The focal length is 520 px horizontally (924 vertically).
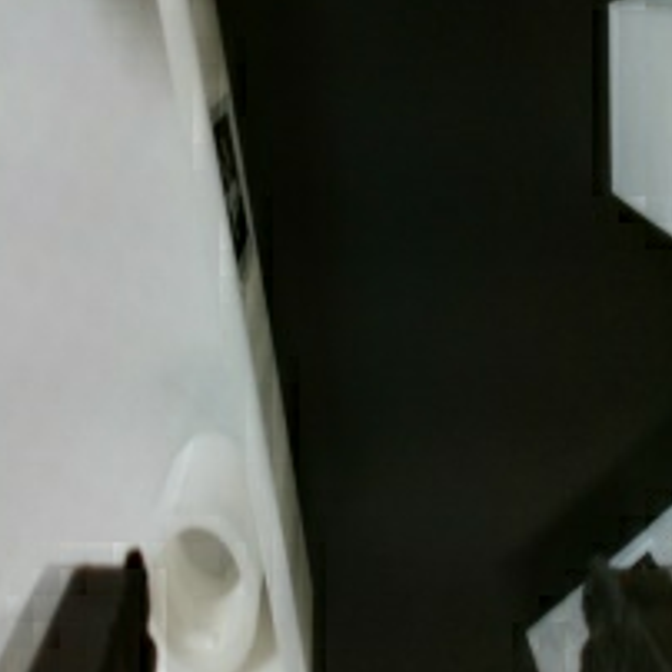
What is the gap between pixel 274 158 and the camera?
0.15m

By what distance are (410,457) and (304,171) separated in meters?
0.06

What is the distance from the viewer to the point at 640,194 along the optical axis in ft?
0.45

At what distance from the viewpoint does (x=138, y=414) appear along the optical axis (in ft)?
0.53

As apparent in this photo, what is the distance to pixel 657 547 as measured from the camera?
0.17 meters

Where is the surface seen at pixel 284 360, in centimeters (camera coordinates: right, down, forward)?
(-1.6, 0.4, 16.1)

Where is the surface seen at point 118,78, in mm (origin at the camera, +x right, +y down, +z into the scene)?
(-59, -40, 143)

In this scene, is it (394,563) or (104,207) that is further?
(394,563)

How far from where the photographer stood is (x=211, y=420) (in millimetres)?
163

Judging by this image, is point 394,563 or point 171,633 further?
point 394,563

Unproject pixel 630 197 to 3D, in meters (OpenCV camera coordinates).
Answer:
(0.079, -0.021, 0.142)

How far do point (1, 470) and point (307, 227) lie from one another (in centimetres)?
10.7

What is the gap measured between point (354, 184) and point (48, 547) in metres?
0.12

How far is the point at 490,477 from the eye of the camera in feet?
0.56

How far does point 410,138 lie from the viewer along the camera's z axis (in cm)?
14.9

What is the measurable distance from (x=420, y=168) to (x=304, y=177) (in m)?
0.03

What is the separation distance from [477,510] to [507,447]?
0.01m

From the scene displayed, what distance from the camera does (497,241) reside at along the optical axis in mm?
155

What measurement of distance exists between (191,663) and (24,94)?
100 millimetres

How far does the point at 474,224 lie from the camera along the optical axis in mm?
154

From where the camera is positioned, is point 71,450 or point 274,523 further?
point 71,450
